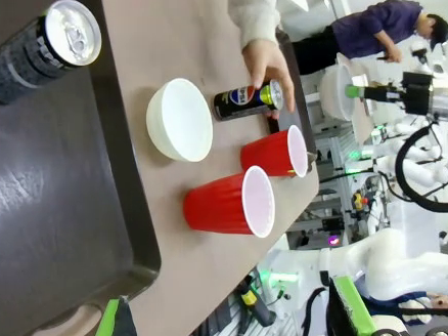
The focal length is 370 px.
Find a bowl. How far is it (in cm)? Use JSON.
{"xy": [180, 119], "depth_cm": 47.9}
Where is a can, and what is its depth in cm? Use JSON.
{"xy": [42, 49], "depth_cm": 23.0}
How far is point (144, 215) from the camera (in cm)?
41.4
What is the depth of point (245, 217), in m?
0.451
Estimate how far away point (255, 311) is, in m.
0.892
